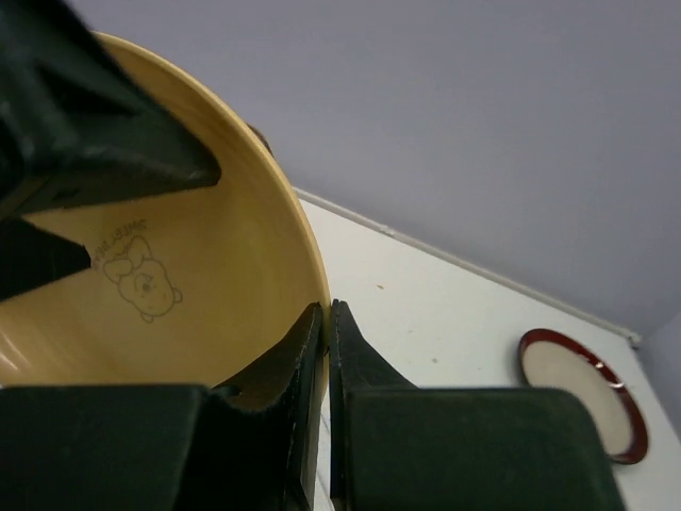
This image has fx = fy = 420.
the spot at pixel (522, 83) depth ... 56.4 centimeters
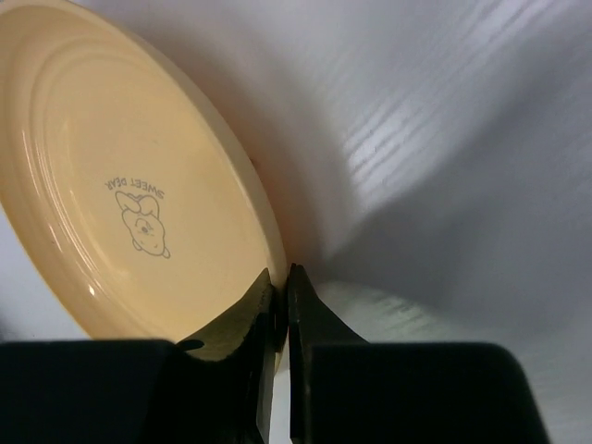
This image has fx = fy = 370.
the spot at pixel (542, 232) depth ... 10.0 centimeters
